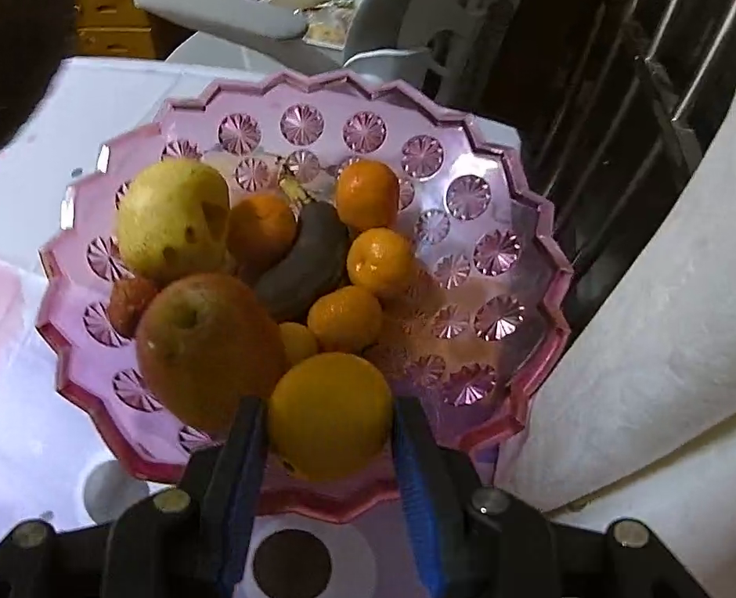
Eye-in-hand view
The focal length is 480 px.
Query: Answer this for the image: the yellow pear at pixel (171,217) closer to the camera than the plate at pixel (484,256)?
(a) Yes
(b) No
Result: a
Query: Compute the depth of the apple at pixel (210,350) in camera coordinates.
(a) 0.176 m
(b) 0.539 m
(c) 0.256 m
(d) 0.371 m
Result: a
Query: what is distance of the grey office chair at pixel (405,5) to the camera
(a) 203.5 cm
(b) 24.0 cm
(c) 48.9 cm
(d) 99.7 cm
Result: c
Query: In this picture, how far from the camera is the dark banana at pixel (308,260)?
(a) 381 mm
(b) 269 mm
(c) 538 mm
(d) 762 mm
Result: b
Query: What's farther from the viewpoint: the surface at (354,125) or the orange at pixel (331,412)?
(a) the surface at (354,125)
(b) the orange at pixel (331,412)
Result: a
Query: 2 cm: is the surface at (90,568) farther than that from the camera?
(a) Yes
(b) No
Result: a
